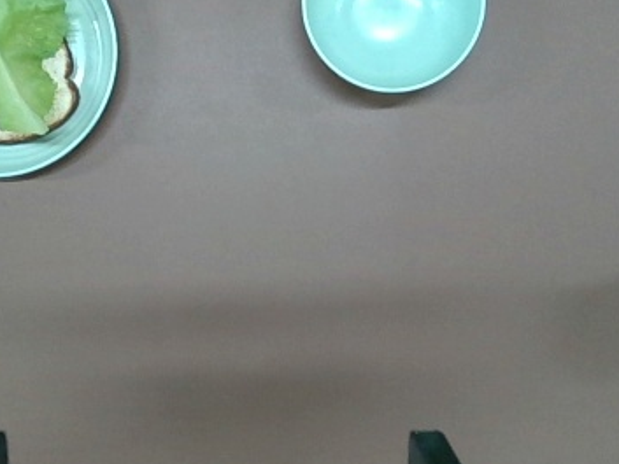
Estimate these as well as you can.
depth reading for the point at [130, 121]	54.0 centimetres
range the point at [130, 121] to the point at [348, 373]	27.4 centimetres
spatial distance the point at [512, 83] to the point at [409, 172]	11.0 centimetres
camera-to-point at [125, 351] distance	55.9 centimetres
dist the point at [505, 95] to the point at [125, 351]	37.5 centimetres
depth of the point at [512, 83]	55.7 centimetres
